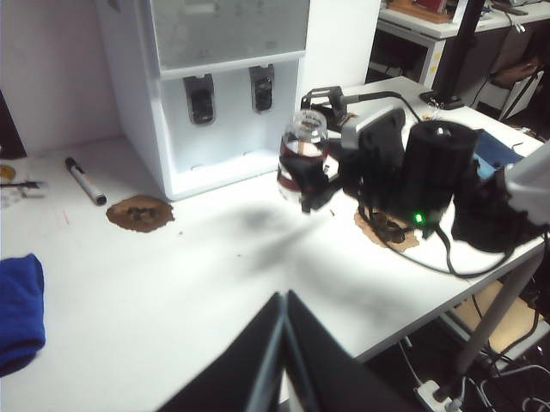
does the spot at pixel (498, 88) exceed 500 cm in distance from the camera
No
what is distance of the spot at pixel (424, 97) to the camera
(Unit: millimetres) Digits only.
1002
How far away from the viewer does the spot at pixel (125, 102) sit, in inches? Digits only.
27.0
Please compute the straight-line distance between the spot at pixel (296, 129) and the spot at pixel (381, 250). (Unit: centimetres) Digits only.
23.5
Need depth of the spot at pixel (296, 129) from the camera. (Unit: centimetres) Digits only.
47.6
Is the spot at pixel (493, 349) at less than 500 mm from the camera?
No
